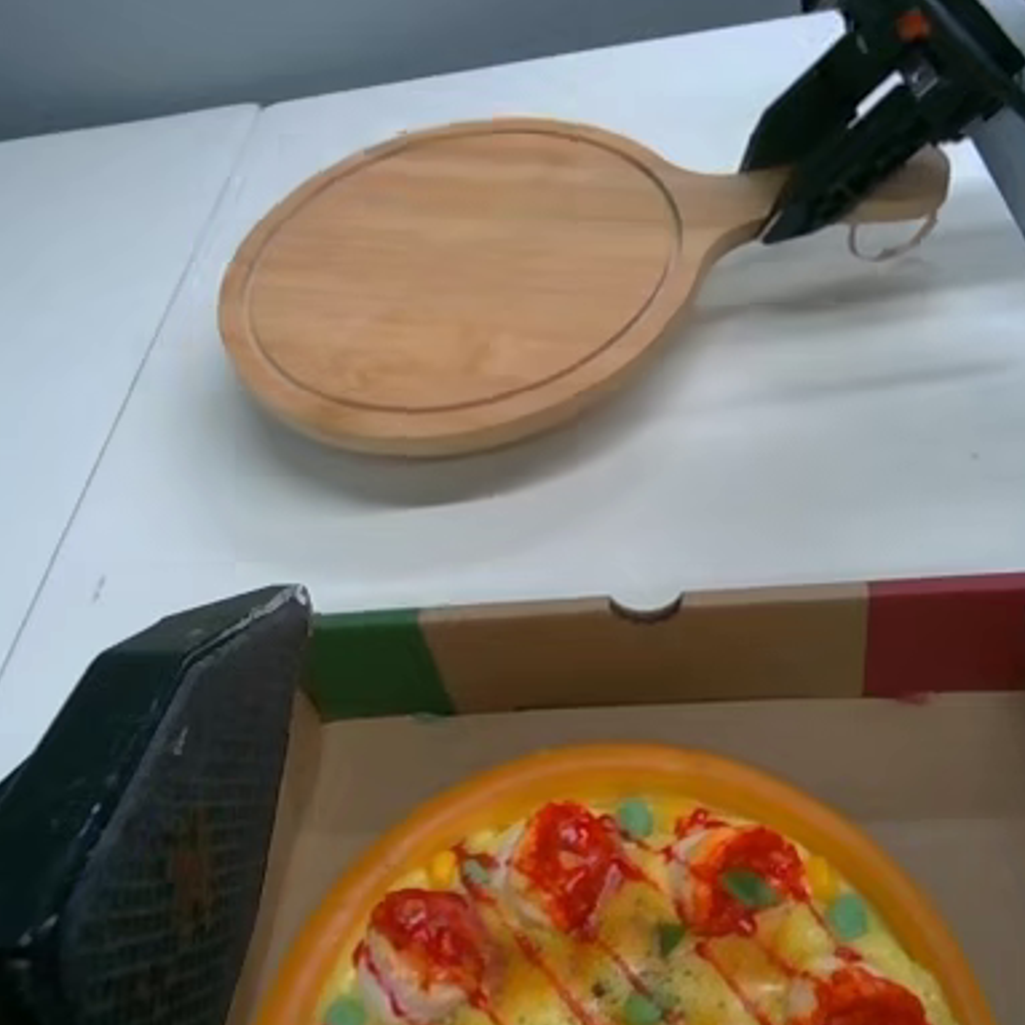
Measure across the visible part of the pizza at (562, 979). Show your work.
Actual size ≈ 13.8 cm
Opposite edges: (327, 979), (932, 979)
Apparent size = 932 - 327 = 605 px
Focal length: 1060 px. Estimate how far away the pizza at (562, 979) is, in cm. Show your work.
Distance = focal length · actual size / apparent size = 1060 · 13.8 / 605 = 24.2 cm
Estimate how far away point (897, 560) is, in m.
0.34
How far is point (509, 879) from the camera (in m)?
0.26
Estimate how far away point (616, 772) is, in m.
0.28
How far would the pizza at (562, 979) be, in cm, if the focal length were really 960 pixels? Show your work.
Distance = focal length · actual size / apparent size = 960 · 13.8 / 605 = 21.9 cm
